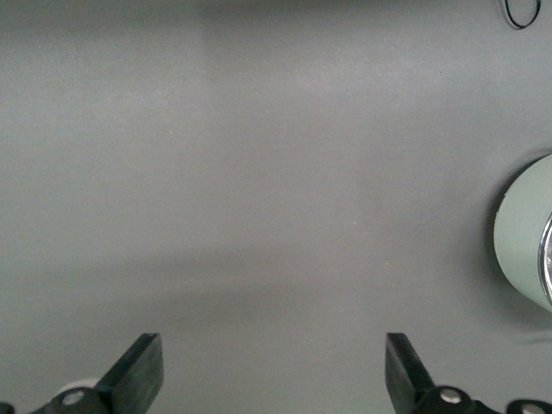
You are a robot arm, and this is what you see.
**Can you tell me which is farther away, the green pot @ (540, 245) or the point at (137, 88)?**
the point at (137, 88)

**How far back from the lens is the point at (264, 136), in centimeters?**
57.2 centimeters

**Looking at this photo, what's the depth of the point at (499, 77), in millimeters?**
543 millimeters

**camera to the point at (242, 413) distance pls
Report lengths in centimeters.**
66.1 centimeters

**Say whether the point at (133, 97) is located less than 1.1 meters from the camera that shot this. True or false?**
true

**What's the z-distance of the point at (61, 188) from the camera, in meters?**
0.599 meters

